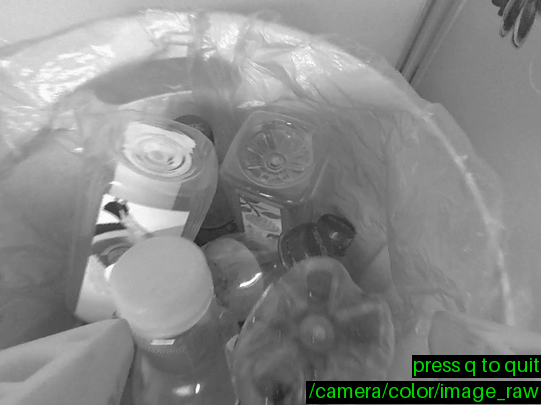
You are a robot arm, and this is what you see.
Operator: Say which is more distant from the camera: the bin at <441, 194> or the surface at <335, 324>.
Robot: bin at <441, 194>
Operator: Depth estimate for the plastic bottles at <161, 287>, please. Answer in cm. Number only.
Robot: 13.1
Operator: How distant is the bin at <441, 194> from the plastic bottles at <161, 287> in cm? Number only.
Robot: 12.3
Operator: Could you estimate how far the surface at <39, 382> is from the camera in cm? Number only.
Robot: 6.2
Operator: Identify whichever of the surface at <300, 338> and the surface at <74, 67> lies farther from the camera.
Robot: surface at <74, 67>
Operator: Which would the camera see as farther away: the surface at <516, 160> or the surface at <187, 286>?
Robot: surface at <516, 160>
